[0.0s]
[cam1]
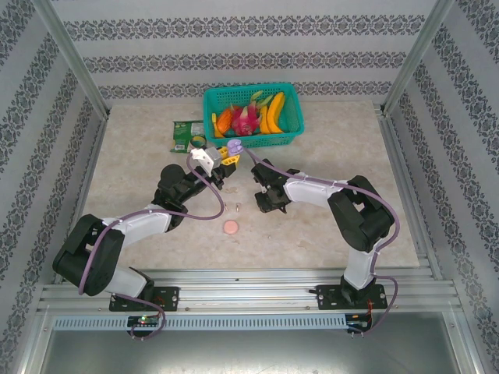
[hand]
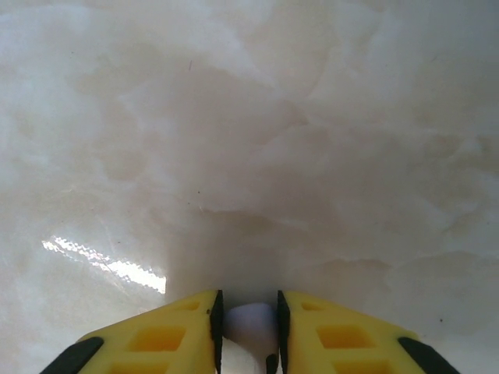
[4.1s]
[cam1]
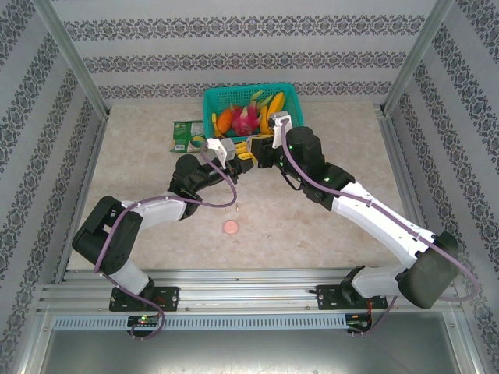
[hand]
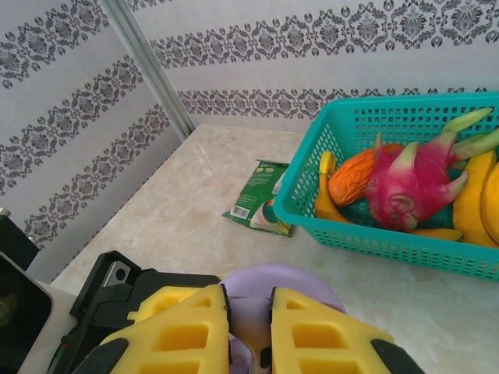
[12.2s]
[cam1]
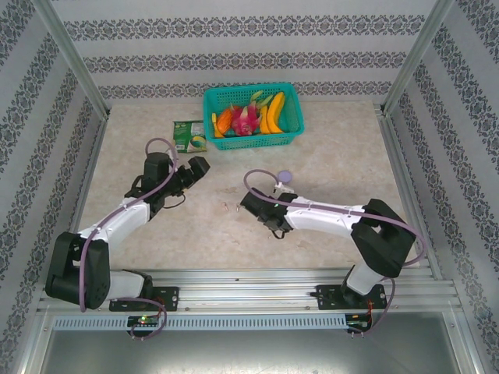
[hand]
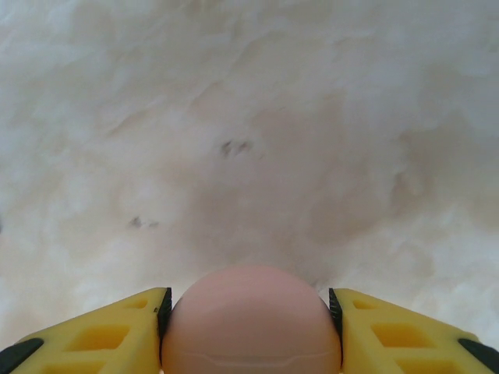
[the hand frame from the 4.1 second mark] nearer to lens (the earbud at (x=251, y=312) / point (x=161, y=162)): earbud at (x=251, y=312)
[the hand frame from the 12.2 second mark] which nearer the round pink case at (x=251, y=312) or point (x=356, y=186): round pink case at (x=251, y=312)
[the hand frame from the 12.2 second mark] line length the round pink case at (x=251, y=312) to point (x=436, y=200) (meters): 0.098
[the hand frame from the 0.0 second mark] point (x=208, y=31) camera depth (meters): 0.081
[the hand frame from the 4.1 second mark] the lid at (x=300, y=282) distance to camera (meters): 0.102
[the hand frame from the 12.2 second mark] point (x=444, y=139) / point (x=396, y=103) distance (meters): 0.025
